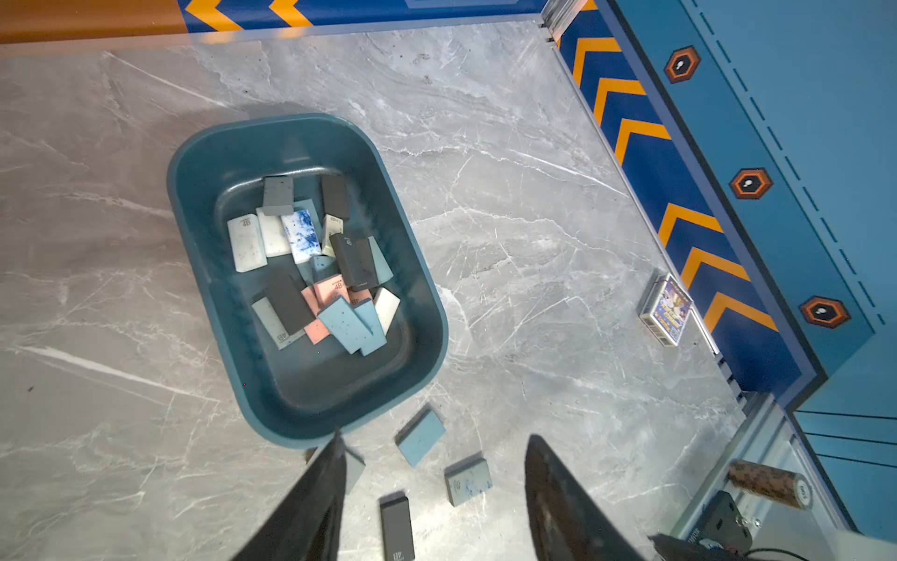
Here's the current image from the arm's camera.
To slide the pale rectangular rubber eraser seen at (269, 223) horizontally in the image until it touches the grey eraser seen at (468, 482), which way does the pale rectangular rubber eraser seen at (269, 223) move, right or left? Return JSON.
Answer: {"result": "right"}
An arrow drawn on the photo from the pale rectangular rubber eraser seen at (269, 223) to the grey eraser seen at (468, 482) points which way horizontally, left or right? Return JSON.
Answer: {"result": "right"}
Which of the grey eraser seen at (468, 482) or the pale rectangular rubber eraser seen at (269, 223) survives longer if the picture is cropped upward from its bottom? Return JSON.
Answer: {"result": "the pale rectangular rubber eraser"}
